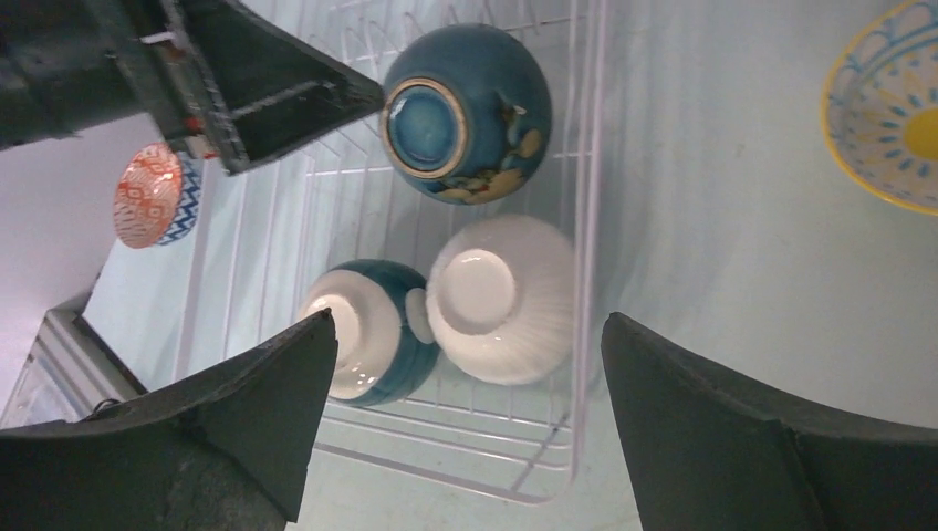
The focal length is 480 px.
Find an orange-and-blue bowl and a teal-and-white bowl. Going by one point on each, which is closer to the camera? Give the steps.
Orange-and-blue bowl: at (149, 194), depth ≈ 55.1 cm
Teal-and-white bowl: at (370, 325), depth ≈ 32.3 cm
Depths: 32.3 < 55.1
Closer to the camera: teal-and-white bowl
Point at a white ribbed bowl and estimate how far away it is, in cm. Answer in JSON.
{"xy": [500, 297], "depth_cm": 27.8}
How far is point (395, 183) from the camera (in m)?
0.43
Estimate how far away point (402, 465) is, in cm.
39.1
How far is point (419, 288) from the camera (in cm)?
35.3
